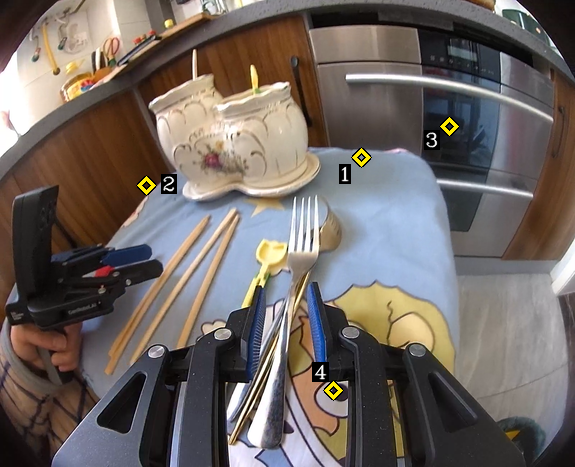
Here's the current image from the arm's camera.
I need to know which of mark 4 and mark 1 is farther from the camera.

Mark 1 is further.

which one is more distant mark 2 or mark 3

That's mark 2.

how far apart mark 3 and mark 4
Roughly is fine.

About 48 cm.

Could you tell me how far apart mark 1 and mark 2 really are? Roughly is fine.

That's roughly 55 cm.

